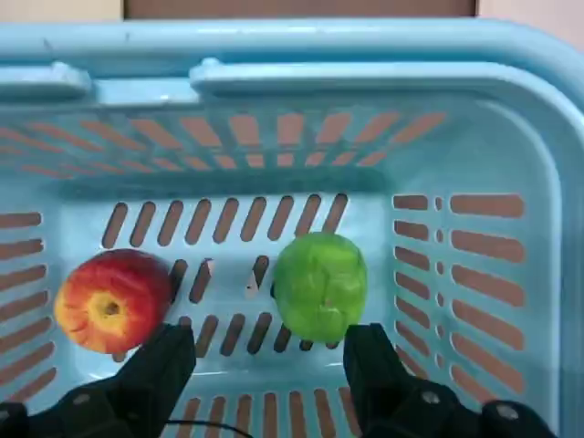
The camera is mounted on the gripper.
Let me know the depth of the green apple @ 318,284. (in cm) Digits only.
22
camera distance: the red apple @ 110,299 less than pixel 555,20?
yes
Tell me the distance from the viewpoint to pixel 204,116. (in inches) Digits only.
5
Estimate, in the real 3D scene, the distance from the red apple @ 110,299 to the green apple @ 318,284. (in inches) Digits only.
5
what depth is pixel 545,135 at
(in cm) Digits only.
12
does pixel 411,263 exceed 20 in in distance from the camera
no
